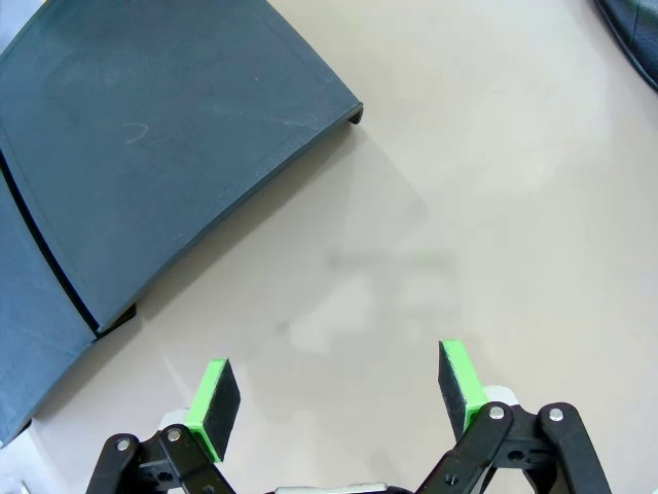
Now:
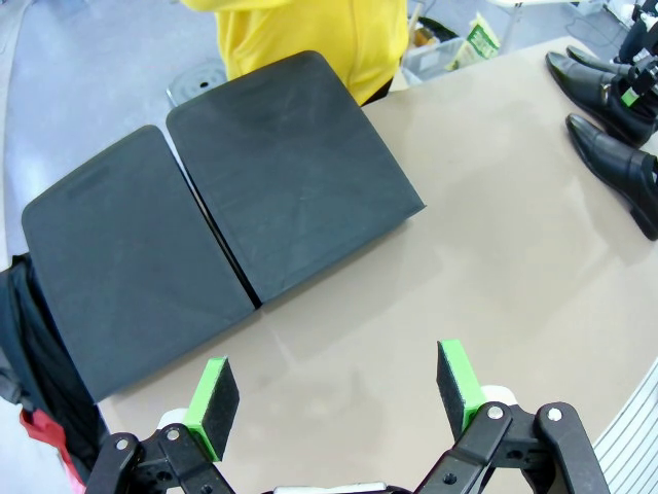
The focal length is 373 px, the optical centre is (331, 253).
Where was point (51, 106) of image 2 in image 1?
hidden
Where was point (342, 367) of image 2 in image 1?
[258, 401]
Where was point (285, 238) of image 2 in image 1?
[112, 218]
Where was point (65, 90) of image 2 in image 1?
hidden
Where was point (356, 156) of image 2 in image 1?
[214, 40]
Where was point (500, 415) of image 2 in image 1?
on the gripper
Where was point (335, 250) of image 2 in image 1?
[188, 225]
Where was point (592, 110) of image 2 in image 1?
out of view
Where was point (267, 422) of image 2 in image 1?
hidden
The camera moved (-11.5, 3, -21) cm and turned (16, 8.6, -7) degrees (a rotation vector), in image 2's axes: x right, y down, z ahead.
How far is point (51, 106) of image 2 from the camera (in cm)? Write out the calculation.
In image 1: hidden, so can't triangulate
Depth ≈ 170.3 cm
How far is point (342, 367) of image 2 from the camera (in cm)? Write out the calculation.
In image 1: (258, 401)
Lens distortion: too large to triangulate
Depth ≈ 41.0 cm
